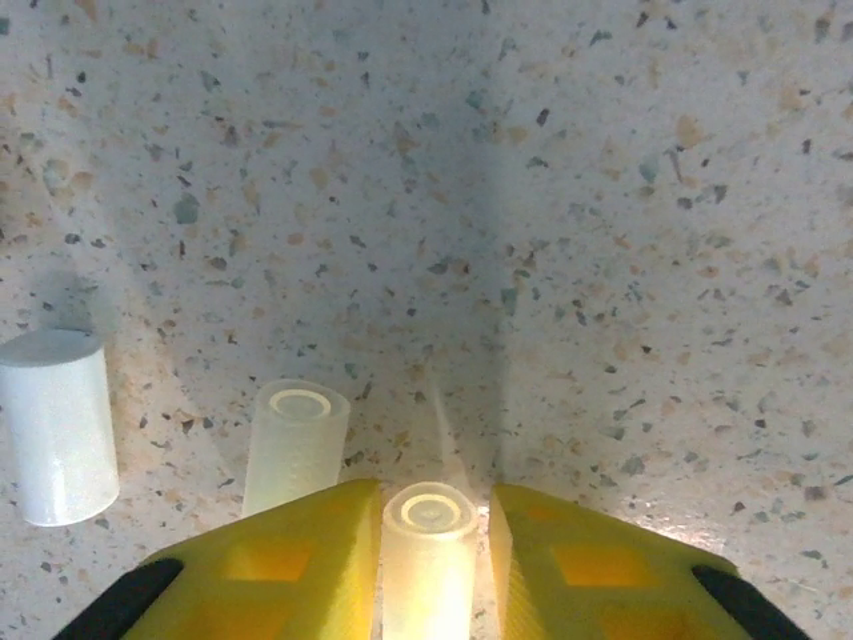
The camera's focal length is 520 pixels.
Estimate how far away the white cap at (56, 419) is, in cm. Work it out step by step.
True size ≈ 3.4 cm
Endpoints: (47, 330), (68, 525)
Size in the image = sqrt((68 - 47)^2 + (525 - 330)^2) = 196 px
Distance = focal length * true size / size in the image = 520 * 3.4 / 196 = 9.0 cm
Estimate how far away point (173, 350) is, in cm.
9.2
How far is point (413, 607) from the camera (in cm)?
9.3
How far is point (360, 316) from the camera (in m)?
0.086
